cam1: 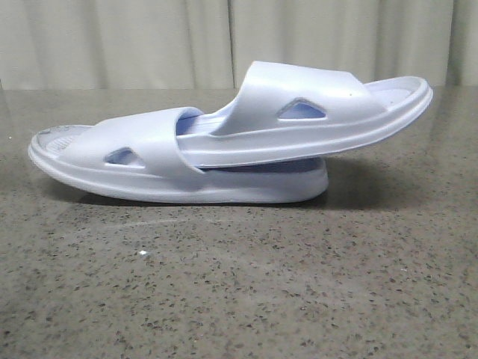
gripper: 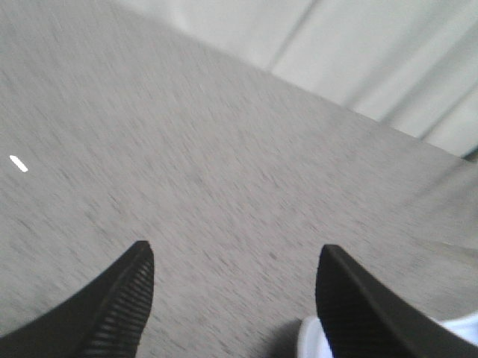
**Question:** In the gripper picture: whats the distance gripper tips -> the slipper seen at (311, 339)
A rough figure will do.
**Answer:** 5 in

